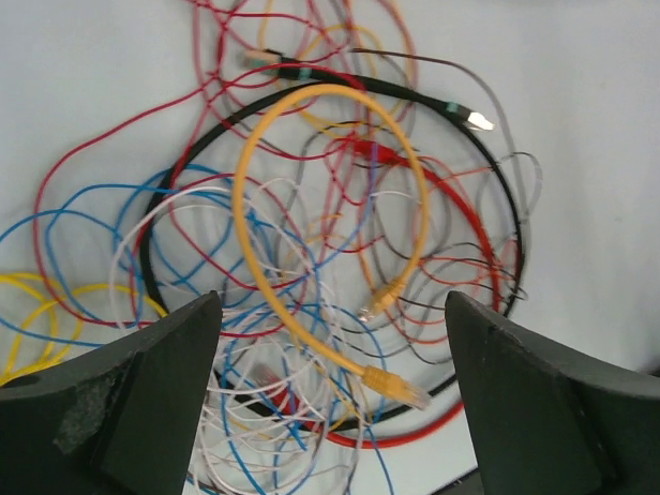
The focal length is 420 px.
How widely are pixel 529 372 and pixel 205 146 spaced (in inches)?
8.99

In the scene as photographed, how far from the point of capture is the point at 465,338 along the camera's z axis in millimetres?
125

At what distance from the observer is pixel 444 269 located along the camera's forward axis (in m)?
0.334

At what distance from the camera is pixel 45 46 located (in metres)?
0.234

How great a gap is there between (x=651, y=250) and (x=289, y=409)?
0.426m

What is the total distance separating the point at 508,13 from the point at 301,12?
199mm

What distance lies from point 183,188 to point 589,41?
1.367ft

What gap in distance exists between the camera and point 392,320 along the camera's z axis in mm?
315

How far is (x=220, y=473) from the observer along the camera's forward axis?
26.6 centimetres

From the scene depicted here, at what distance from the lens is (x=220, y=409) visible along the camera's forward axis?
0.865ft

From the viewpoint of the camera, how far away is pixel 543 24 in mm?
386

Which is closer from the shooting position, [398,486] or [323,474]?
[323,474]

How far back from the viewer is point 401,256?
32.0 cm

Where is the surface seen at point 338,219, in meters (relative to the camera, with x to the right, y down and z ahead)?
(0.006, -0.020, 0.300)

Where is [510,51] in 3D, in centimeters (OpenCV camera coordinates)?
(16.1, -17.4, 36.9)

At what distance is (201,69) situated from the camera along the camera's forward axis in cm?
26.6

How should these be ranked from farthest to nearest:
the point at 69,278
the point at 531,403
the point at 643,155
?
the point at 643,155
the point at 69,278
the point at 531,403

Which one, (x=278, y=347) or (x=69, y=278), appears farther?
(x=278, y=347)

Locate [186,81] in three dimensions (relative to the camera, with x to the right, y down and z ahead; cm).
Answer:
(-8.9, -10.3, 26.2)

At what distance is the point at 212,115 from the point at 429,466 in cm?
30.7

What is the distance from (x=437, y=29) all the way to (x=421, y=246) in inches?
7.10

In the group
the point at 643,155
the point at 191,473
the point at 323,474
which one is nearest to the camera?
the point at 191,473

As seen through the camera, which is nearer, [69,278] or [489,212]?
[69,278]
